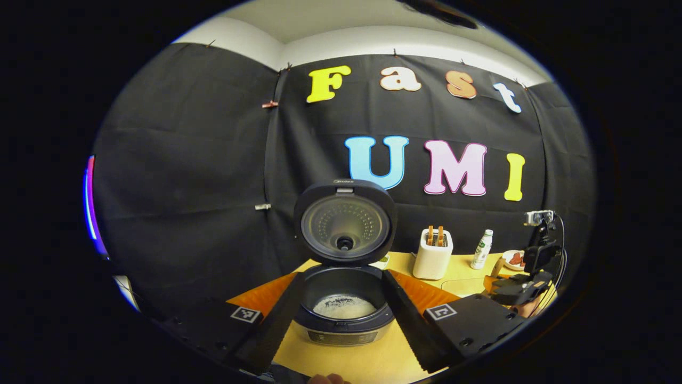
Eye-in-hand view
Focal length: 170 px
What's the depth of pixel (308, 183) in this frame?
~96.2 cm
In this picture, how far from the camera is pixel (385, 110)?
~80.5 cm
For this photo, is pixel (394, 211) or pixel (407, 212) closer to the camera?
Pixel (394, 211)
What's the camera's distance to pixel (348, 172)?
~90.5 cm
